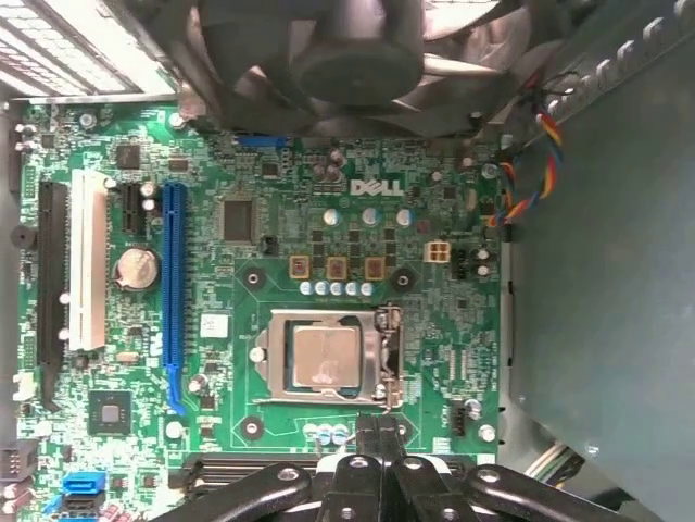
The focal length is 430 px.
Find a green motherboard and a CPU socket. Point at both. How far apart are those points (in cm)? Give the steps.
Green motherboard: at (337, 272), depth ≈ 20.9 cm
CPU socket: at (327, 356), depth ≈ 20.9 cm
Offset in the image plane ≈ 4.1 cm
Depth offset = 20.9 - 20.9 = 0.0 cm
Total distance = sqrt(offset in the image plane^2 + depth offset^2) = sqrt(4.1^2 + 0.0^2) = 4.1 cm
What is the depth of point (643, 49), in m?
0.12
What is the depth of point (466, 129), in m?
0.15
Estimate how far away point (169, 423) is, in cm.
21.5
